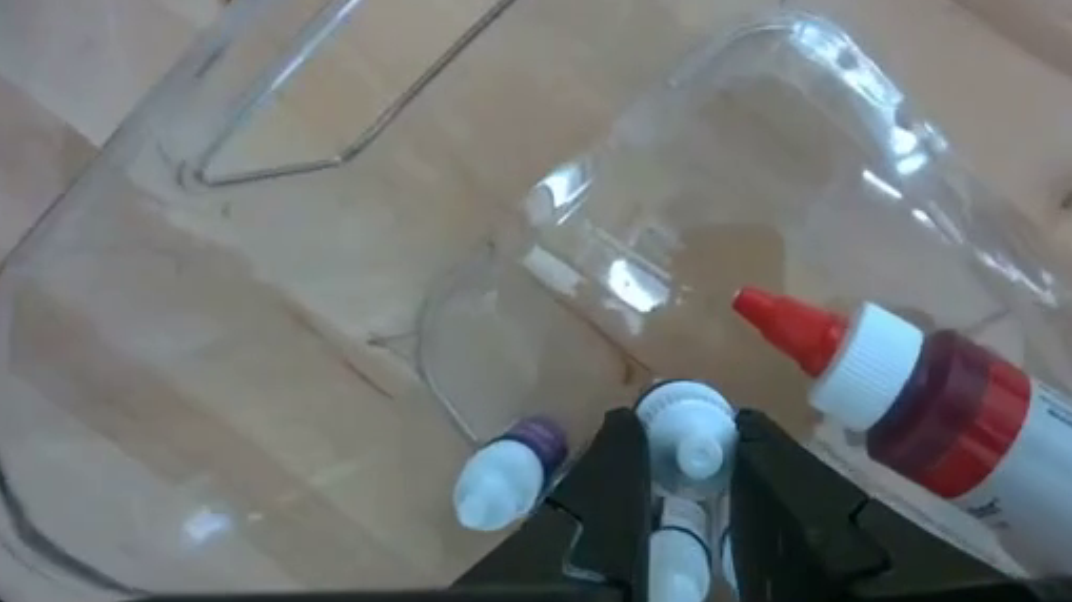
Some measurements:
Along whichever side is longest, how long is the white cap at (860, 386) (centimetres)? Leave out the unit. 2.6
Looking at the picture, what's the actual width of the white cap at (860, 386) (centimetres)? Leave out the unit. 1.5
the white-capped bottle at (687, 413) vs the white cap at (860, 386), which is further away white cap
